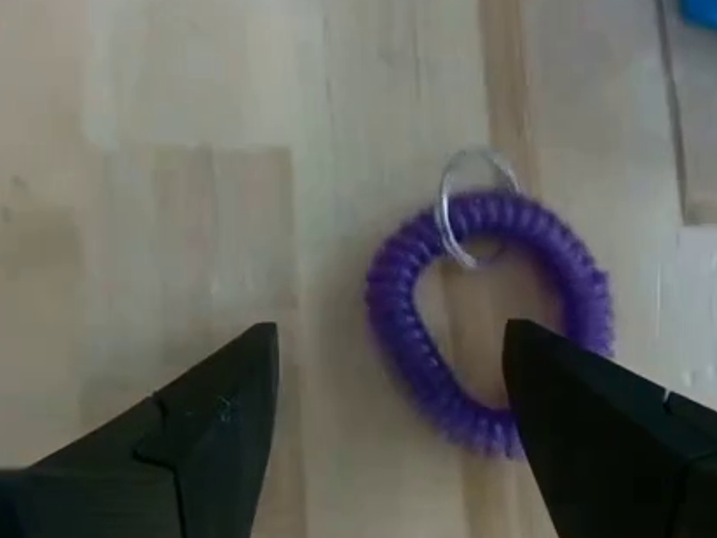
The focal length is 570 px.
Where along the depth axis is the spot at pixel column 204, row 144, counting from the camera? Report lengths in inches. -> About 4.9 inches.
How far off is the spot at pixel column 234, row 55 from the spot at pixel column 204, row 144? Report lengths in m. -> About 0.022 metres.
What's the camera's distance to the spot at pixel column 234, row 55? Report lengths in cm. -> About 12.8 centimetres.
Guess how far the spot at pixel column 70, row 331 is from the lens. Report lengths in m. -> About 0.119 metres.
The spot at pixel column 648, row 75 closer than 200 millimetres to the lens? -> Yes.
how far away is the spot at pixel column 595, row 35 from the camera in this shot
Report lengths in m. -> About 0.139 metres.
